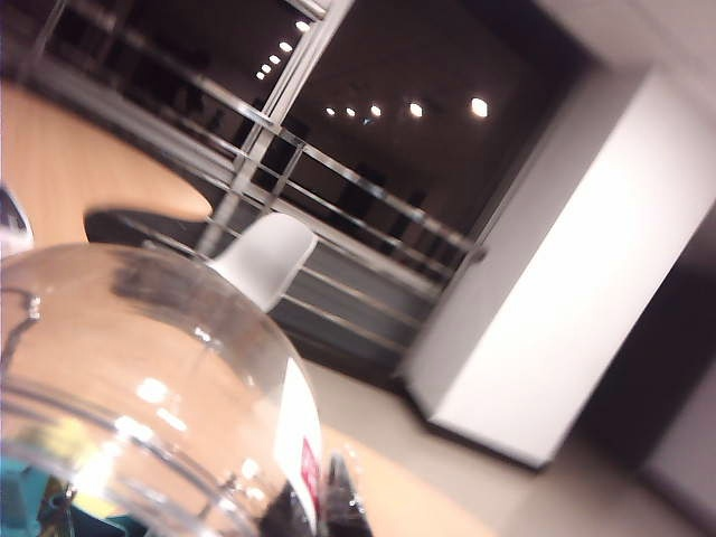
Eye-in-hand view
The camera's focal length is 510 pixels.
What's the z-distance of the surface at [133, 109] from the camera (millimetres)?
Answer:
The surface at [133, 109] sits about 2753 millimetres away.
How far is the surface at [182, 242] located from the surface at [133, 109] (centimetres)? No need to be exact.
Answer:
roughly 78 centimetres
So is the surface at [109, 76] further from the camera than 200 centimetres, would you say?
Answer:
yes
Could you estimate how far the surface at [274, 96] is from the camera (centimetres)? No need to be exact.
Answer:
Looks like 288 centimetres.
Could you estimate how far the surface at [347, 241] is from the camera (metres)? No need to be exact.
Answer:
It's 3.28 metres away.
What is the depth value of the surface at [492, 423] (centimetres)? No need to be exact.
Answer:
Its depth is about 334 centimetres.
